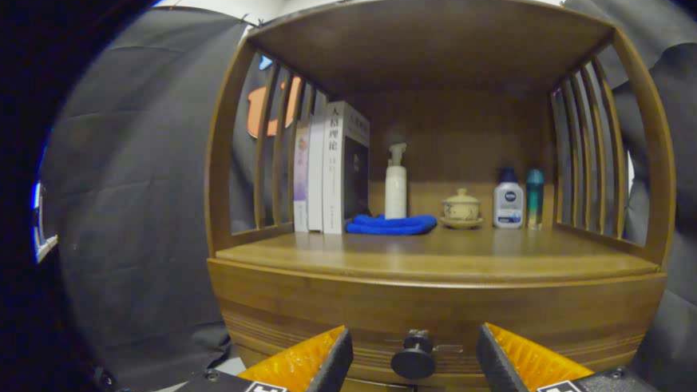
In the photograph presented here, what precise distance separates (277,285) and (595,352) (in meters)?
0.343

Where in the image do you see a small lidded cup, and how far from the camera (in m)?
[461,207], 0.432 m

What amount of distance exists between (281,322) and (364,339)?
9.4 cm

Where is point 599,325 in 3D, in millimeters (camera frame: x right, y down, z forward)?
(223, 134, 118)

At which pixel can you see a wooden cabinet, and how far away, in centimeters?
(276, 312), 24.0 centimeters

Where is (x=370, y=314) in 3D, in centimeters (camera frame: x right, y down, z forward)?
(1.5, 11.7, 20.3)

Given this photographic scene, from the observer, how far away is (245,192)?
43.65 inches

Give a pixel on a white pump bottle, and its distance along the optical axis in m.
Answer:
(396,184), 0.509 m

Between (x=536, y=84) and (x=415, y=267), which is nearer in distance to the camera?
(x=415, y=267)

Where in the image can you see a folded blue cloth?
[390, 224]

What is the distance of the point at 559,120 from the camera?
39.0 cm

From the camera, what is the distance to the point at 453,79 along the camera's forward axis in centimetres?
47.3

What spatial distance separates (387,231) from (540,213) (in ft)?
1.101

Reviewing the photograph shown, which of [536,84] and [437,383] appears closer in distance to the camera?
[437,383]

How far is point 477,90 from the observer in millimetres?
496

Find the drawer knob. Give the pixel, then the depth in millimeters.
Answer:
(413, 358), 147 millimeters

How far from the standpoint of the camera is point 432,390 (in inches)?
6.84

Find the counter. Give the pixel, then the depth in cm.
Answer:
[436, 255], 26.6 cm

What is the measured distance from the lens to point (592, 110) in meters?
0.249

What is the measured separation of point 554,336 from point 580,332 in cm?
3.0

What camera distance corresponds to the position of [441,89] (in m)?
0.526

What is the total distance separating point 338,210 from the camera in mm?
443

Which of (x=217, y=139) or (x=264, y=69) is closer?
(x=217, y=139)
